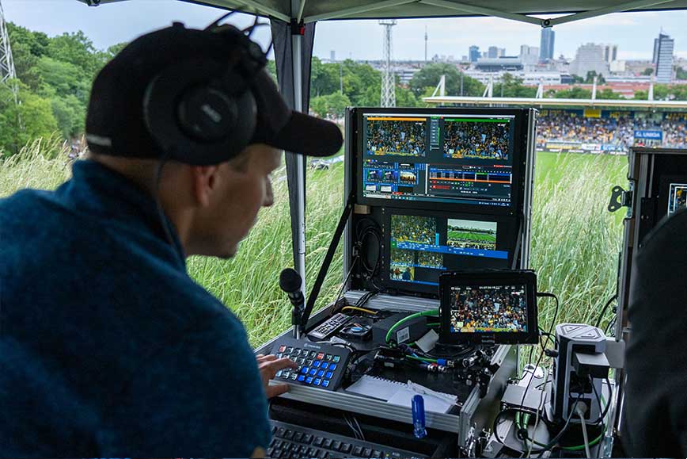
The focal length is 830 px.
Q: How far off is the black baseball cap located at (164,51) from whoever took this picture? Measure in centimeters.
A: 96.4 centimeters from the camera.
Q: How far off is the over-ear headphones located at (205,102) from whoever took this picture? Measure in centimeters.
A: 97.5 centimeters from the camera.
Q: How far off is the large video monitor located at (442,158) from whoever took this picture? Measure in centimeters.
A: 183.8 centimeters from the camera.
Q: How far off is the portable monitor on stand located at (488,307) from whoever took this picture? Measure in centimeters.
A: 165.2 centimeters from the camera.
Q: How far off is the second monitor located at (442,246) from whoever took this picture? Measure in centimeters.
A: 186.8 centimeters from the camera.
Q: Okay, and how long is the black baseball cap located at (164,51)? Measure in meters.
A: I'd say 0.293 meters.
